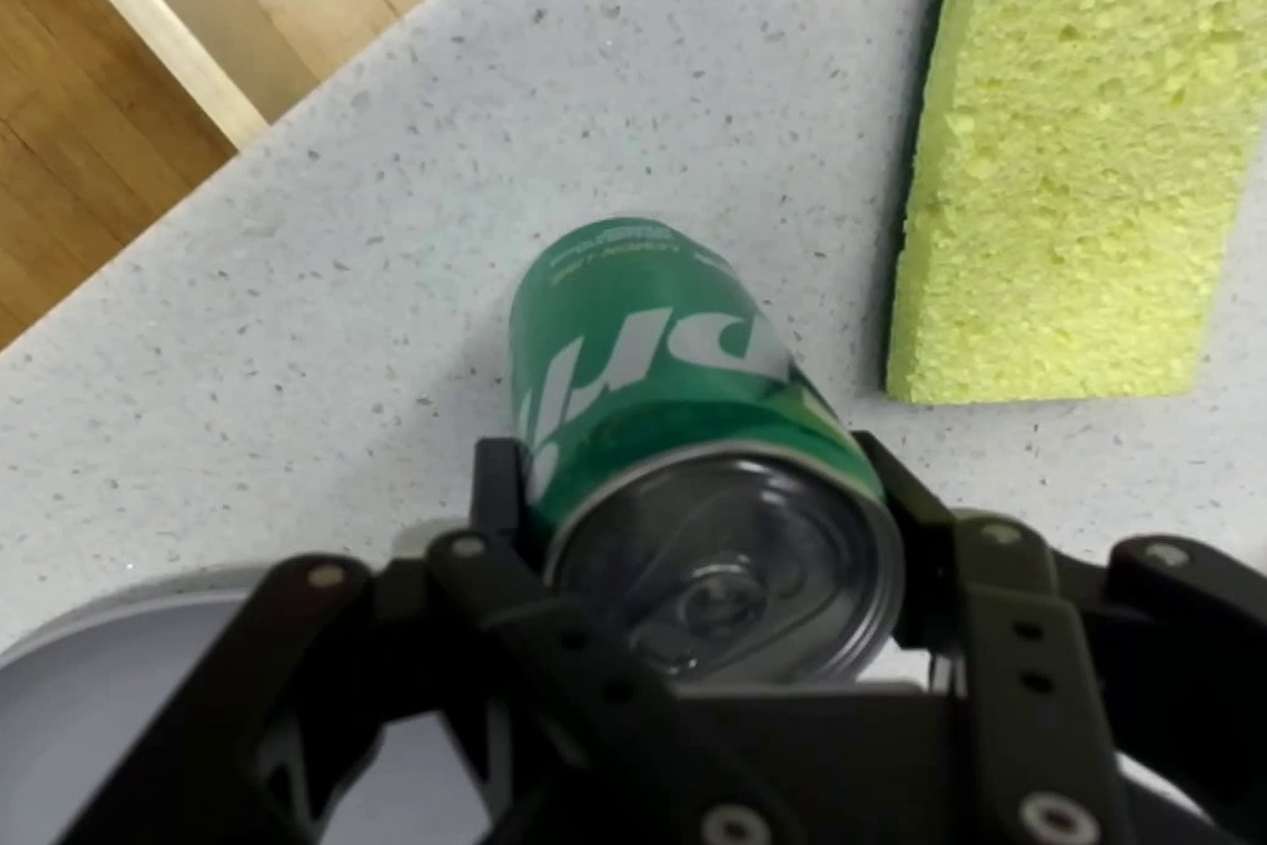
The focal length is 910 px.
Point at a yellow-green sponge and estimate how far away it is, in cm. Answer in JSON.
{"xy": [1084, 188], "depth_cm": 20.0}
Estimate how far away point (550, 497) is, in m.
0.137
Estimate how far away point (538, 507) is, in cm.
13.8
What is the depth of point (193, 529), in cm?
24.3
